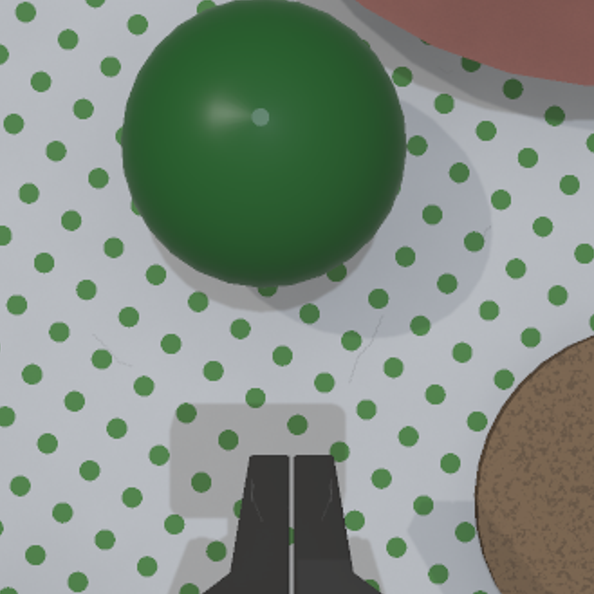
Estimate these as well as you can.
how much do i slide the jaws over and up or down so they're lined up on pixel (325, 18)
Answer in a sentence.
Lining the jaws up with pixel (325, 18) requires a translation of 0.8 centimeters to the right and 7.5 centimeters up.
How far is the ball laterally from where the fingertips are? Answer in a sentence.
The sideways correction needed to align the end effector with the ball is 0.5 centimeters to the left.
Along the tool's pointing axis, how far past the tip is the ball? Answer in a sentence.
Along the gripper's pointing direction, the ball lies ahead of the fingertips by 3.3 centimeters.
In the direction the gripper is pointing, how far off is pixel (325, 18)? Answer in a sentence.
In the gripper's forward direction, the gap from the tips to pixel (325, 18) measures 6.1 centimeters.
